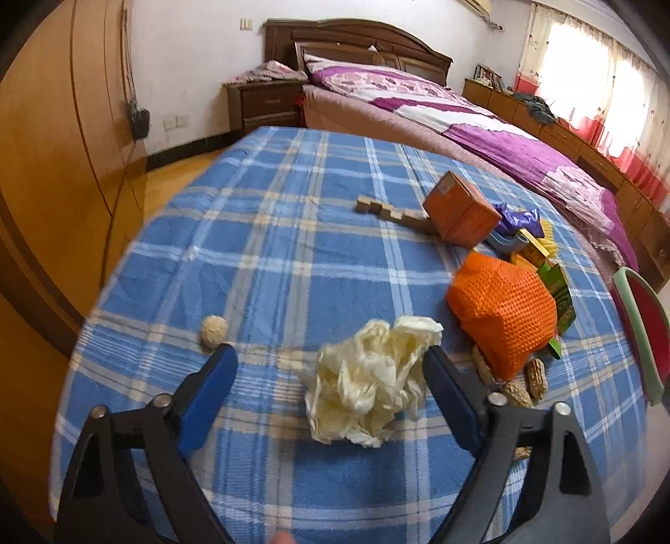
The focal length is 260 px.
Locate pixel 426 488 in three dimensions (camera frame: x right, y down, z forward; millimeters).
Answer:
(48, 106, 90)

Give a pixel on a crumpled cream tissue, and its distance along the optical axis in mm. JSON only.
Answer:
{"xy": [369, 381], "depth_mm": 98}

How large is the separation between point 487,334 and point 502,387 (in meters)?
0.036

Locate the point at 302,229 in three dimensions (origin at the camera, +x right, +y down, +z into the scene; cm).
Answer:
(-2.3, -3.8, 20.3)

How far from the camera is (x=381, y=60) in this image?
158.2 cm

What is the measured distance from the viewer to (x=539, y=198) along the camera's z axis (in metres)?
0.359

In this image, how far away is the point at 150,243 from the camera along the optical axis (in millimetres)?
173

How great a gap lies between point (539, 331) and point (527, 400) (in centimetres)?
4.3

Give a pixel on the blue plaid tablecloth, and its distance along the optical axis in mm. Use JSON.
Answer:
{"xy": [272, 234], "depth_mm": 195}

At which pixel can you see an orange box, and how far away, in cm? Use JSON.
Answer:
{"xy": [460, 209], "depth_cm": 17.7}

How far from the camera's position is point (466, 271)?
0.159m

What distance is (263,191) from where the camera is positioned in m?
0.233

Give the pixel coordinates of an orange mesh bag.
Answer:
(502, 309)

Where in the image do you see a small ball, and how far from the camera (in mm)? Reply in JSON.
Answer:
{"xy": [213, 330], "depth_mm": 129}

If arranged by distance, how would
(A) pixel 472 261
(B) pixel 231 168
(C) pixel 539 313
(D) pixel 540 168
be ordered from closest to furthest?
(C) pixel 539 313, (A) pixel 472 261, (B) pixel 231 168, (D) pixel 540 168

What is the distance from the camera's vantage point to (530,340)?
0.370 feet

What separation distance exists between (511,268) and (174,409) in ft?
0.625

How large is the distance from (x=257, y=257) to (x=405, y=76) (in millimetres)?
2319

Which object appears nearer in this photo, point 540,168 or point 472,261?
point 472,261

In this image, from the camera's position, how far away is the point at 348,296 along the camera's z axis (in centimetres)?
16.4

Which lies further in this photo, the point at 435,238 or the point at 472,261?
the point at 435,238

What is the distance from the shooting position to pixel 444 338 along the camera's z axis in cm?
14.9
